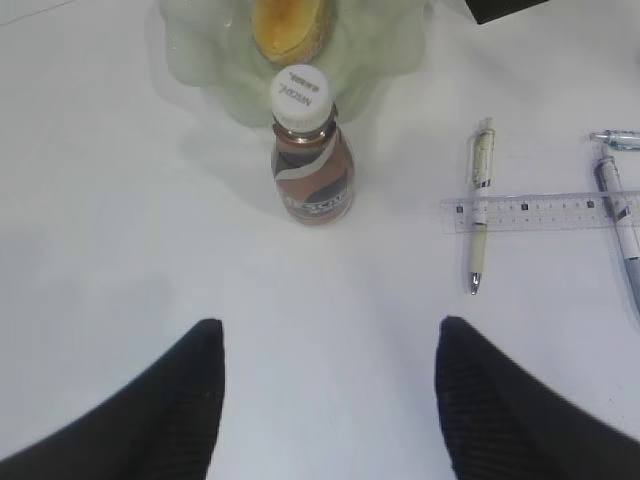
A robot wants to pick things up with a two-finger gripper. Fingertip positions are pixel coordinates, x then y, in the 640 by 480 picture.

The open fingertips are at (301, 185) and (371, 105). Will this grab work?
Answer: No

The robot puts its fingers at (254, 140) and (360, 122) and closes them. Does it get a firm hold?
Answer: Yes

